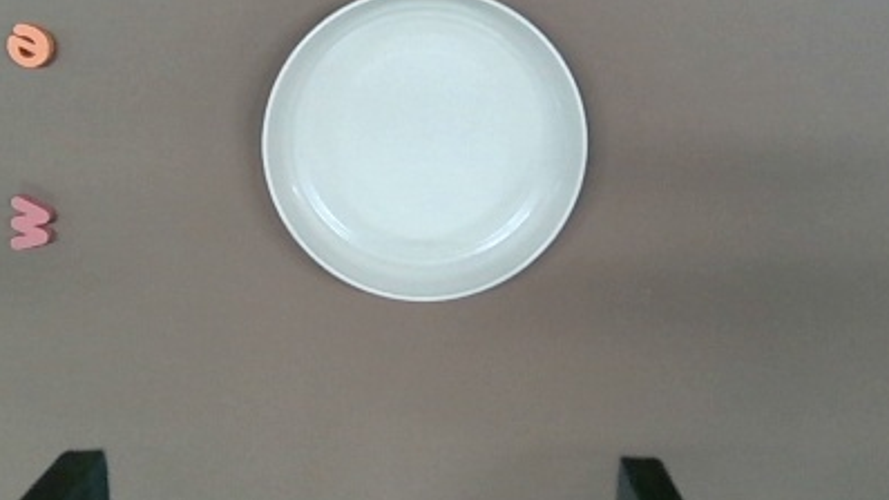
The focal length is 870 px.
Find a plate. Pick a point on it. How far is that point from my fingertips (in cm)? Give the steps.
Where the fingertips would meet: pixel (370, 476), depth ≈ 16.4 cm
Plate: pixel (425, 123), depth ≈ 54.6 cm
Forward = object depth − fingertip depth = 54.6 − 16.4 = 38.2 cm
Right of the fingertips ≈ 0.9 cm
Down from the fingertips ≈ -8.4 cm
Distance = √(forward² + right² + down²) = √(38.2² + 0.9² + (-8.4)²) = 39.1 cm
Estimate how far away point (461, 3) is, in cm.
51.4
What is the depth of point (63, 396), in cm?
59.3
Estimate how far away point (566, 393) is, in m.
0.598
